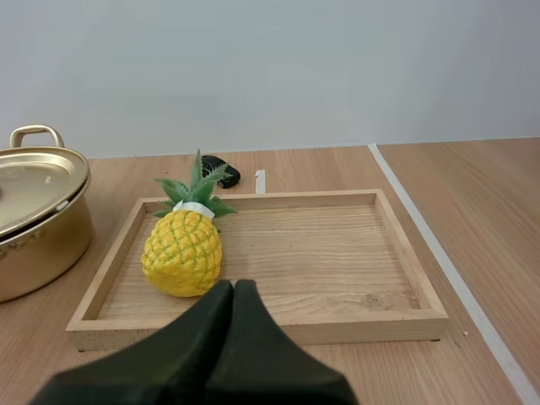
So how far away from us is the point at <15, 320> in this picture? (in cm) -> The point at <15, 320> sits about 26.0 centimetres away.
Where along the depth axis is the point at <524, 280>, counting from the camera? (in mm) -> About 269 millimetres.
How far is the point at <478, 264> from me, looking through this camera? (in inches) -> It's roughly 11.2 inches from the lens.
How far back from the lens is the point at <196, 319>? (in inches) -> 3.2 inches from the camera.
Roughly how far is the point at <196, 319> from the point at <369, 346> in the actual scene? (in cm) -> ~18.6 centimetres
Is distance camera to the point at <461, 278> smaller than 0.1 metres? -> No
